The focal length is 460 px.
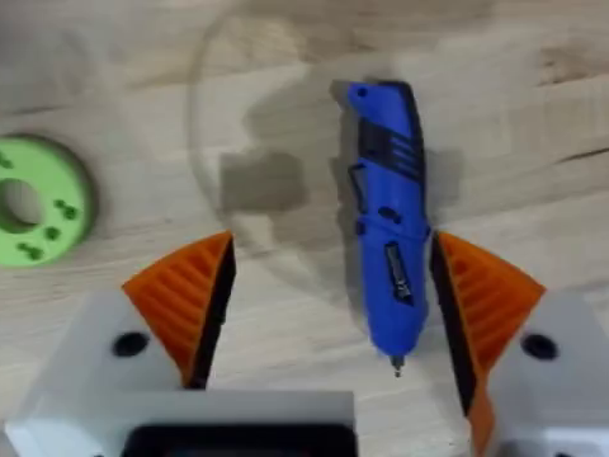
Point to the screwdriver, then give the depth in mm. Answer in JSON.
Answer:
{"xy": [390, 217], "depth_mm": 314}

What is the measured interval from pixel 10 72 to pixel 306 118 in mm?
197

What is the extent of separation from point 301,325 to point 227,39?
0.221m

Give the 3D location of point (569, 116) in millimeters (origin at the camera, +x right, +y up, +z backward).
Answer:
(201, 85, -343)

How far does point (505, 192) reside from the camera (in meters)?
0.356

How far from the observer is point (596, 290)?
0.386m

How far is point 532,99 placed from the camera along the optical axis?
0.338 meters

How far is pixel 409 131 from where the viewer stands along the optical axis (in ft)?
0.995

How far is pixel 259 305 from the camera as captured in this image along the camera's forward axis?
369 mm

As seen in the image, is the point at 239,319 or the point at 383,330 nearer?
the point at 383,330

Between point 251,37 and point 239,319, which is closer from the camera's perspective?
point 251,37

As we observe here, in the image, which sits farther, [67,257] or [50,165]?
[67,257]

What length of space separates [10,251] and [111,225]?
2.55 inches

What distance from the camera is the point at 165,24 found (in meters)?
0.310

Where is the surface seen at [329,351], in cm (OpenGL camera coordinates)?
(2.1, -10.1, -38.5)

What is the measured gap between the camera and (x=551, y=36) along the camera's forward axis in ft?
1.072

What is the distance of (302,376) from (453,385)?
0.133 meters

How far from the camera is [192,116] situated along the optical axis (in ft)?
1.070
